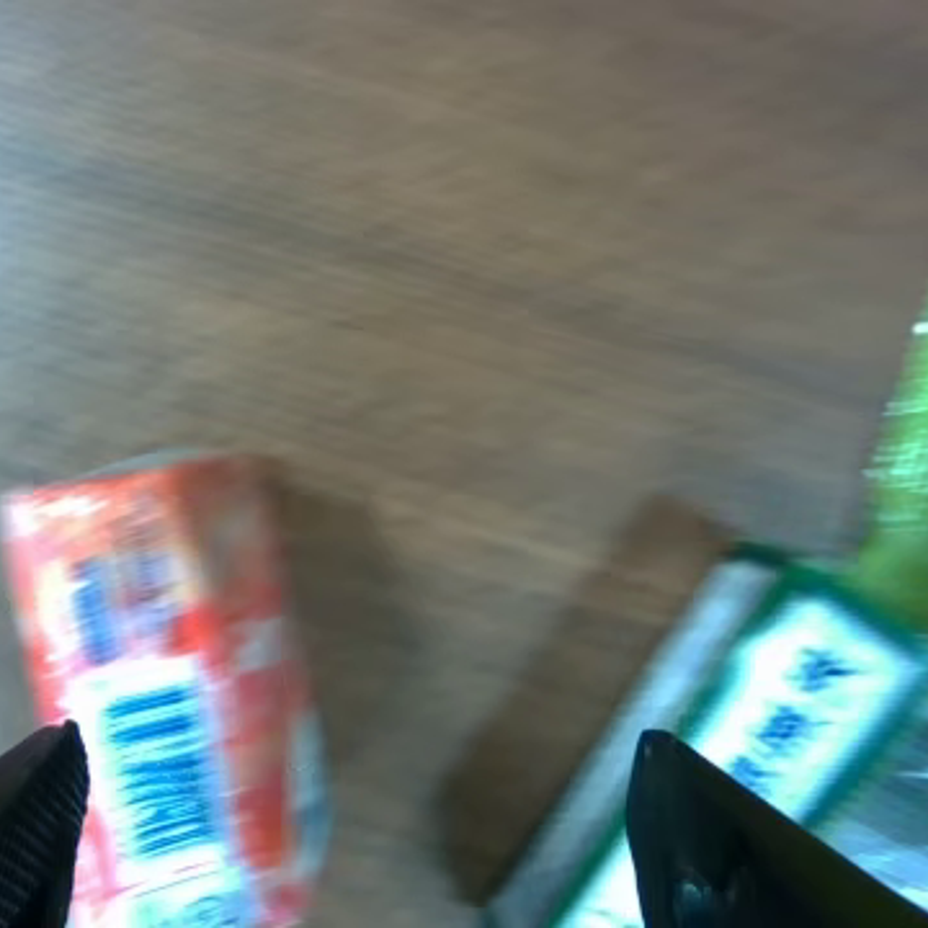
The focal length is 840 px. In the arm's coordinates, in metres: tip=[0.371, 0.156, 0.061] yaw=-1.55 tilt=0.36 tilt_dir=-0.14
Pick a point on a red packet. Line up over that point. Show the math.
Red packet: at (161, 645)
Going straight down, the gripper lands at: (335, 610)
Error right in the picture ≈ -0.025 m
Error up in the picture ≈ 0.009 m, after correcting for the viewing angle (in raw pixels, the point is below the landing spot)
Picture right, in the arm's axes = (cos(yaw), sin(yaw)) = (cos(-1.55), sin(-1.55)) = (0.021, -1.000)
Picture up, in the arm's axes = (-sin(yaw), cos(yaw)) = (1.000, 0.021)
Move = error right × picture right + error up × picture up = -0.025 × (0.021, -1.000) + 0.009 × (1.000, 0.021) = (0.008, 0.025) m
New position = tip + move = (0.371, 0.156) + (0.008, 0.025) = (0.379, 0.181) m
Length of the move = √(0.008² + 0.025²) = 0.026 m
Already lined up (within 0.02 m)? 0.026 ≥ 0.02, so no
